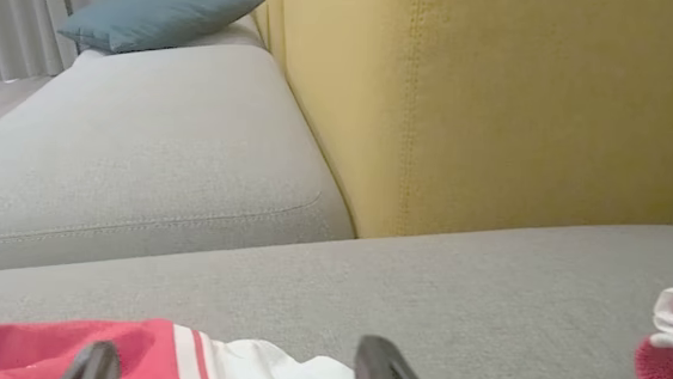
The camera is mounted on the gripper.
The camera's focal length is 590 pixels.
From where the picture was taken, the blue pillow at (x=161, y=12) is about 66 inches away.
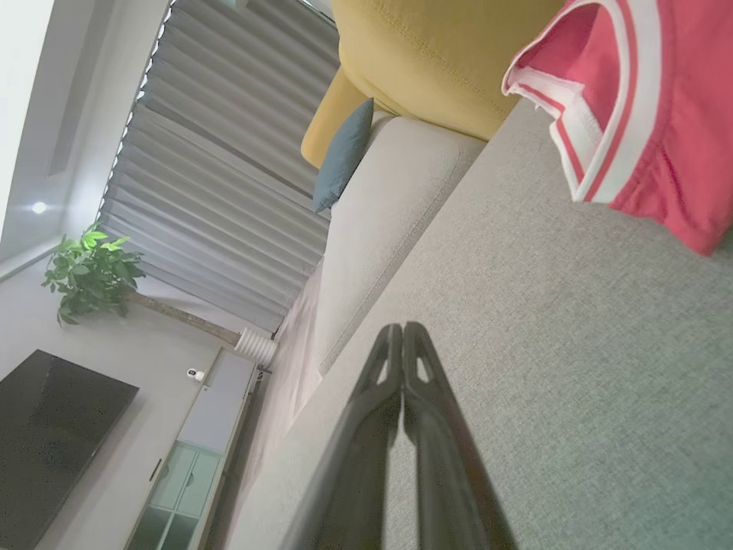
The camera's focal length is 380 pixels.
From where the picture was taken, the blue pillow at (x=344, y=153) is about 69 inches away.
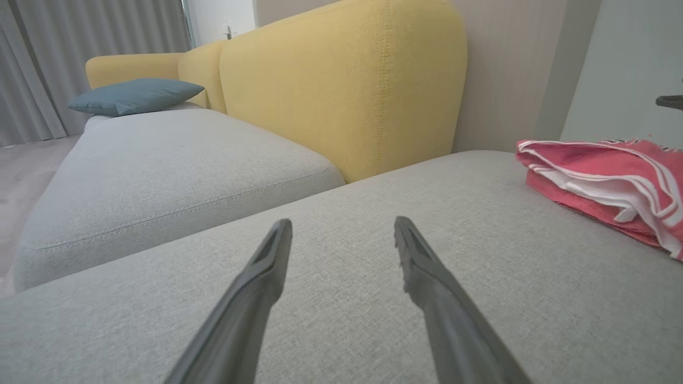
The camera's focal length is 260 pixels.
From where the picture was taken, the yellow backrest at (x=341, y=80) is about 22 inches away.
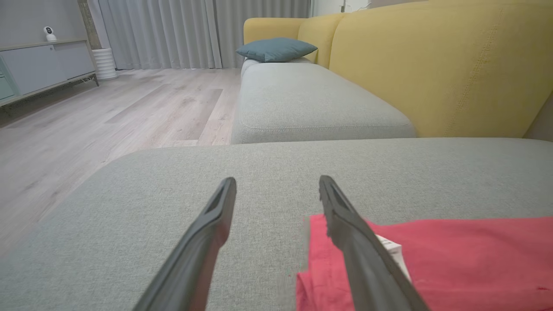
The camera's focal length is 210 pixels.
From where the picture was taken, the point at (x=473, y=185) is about 11 inches away.
